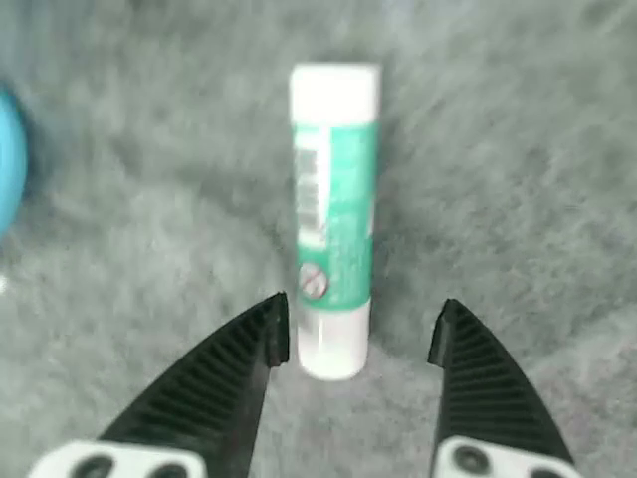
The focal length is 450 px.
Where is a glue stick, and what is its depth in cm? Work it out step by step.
Position in the image: (333, 219)
Edges: (297, 221), (373, 221)
Apparent size = 373 - 297 = 76 px
Physical size ≈ 2.0 cm
Depth = focal length × physical size / apparent size = 450 × 2.0 / 76 = 11.8 cm
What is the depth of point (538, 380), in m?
0.144
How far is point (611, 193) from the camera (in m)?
0.122
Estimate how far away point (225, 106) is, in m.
0.115
